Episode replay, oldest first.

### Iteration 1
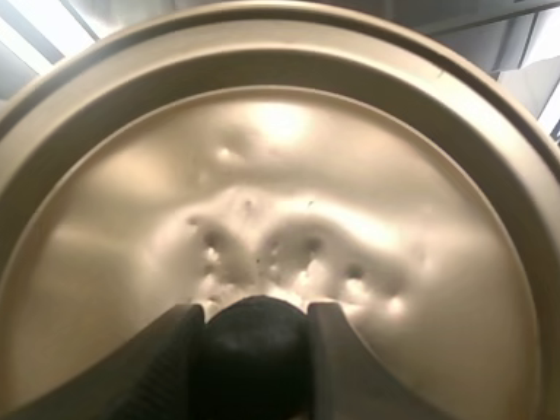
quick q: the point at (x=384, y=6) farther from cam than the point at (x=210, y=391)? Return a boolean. true
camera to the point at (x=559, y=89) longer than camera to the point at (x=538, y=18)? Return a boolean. true
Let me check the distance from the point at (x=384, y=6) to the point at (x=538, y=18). Approximately 0.65 m.

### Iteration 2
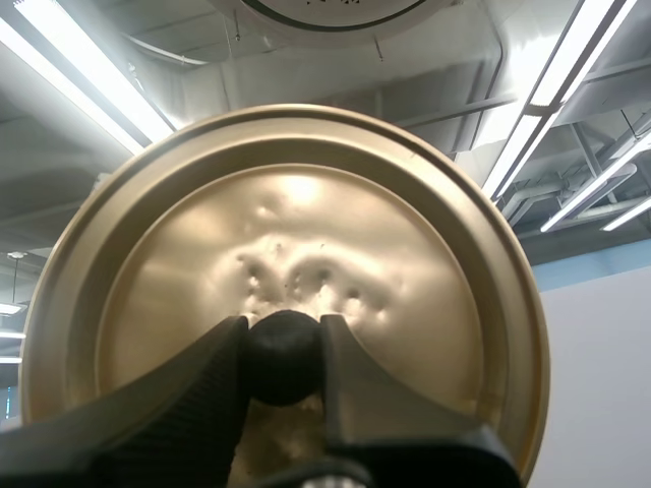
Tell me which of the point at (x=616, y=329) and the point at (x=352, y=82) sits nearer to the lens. Going with the point at (x=616, y=329).

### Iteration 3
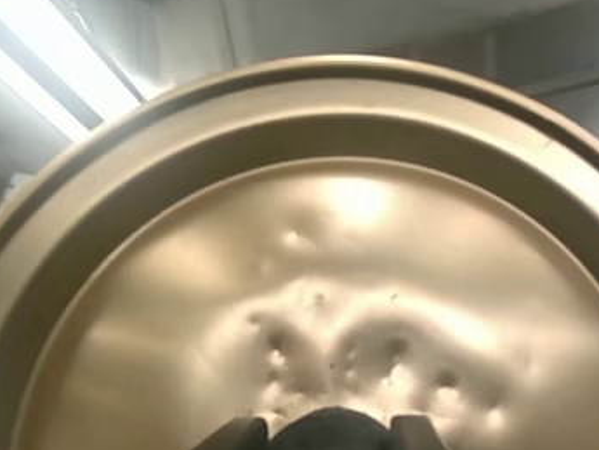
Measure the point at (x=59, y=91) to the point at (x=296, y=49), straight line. I'd say 0.70 m.
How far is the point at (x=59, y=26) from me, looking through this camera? 1.55 m, roughly.
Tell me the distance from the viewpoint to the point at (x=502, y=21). It's roughly 1.93 m from the lens.
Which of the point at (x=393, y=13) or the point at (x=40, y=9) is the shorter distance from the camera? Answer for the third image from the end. The point at (x=40, y=9).
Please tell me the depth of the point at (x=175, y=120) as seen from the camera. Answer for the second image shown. I'd say 2.02 m.
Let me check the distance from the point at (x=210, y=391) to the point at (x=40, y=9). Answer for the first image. Best guess: 1.67 m.
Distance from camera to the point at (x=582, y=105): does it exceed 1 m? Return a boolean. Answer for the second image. true
